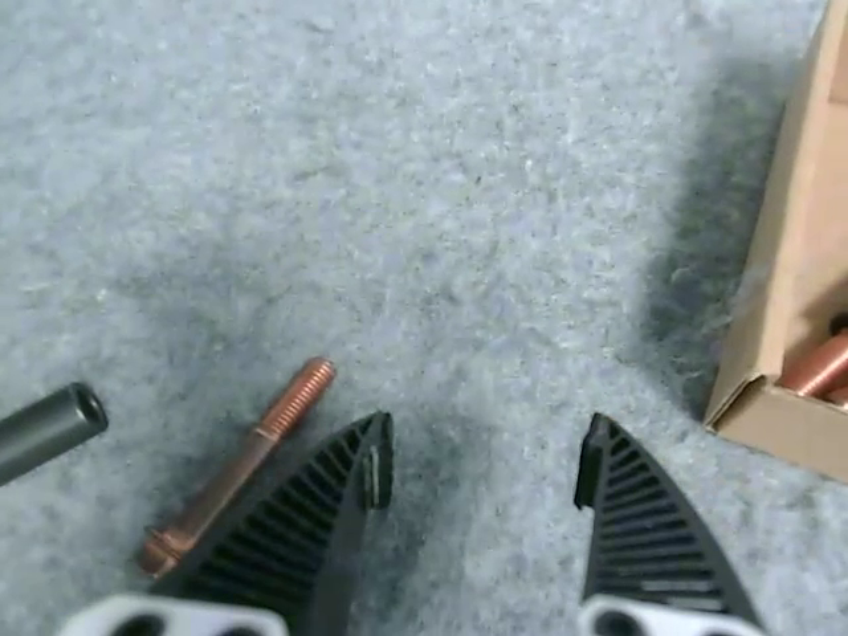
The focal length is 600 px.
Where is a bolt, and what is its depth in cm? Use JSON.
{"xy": [239, 464], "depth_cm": 16.4}
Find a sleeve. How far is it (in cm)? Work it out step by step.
Location: (47, 427)
Edge pixels: (30, 405), (57, 456)
Span in the image = √((57 − 30)² + (456 − 405)²) = 58 px
Physical span ≈ 1.7 cm
Distance from the camera = focal length × physical span ÷ span in the image = 600 × 1.7 ÷ 58 = 17.6 cm
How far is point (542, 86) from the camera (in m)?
0.24
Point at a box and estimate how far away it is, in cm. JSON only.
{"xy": [794, 259], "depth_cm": 14.5}
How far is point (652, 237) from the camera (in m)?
0.20
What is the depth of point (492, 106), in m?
0.23
